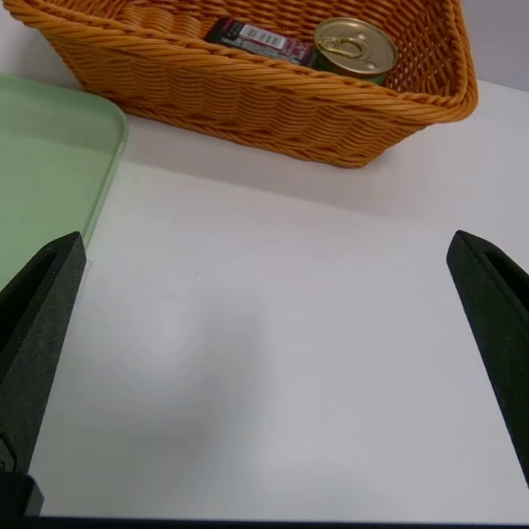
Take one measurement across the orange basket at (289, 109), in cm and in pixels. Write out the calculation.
Actual span ≈ 25.9 cm
Opposite edges: (81, 83), (476, 83)
Span in pixels = 476 - 81 = 395 px
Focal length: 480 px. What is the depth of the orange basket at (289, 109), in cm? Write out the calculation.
Depth = focal length · actual span / span in pixels = 480 · 25.9 / 395 = 31.5 cm
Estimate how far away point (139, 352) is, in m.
0.259
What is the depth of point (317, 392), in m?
0.264
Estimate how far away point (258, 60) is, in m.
0.273
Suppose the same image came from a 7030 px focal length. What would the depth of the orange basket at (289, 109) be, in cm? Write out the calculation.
Depth = focal length · actual span / span in pixels = 7030 · 25.9 / 395 = 461.0 cm
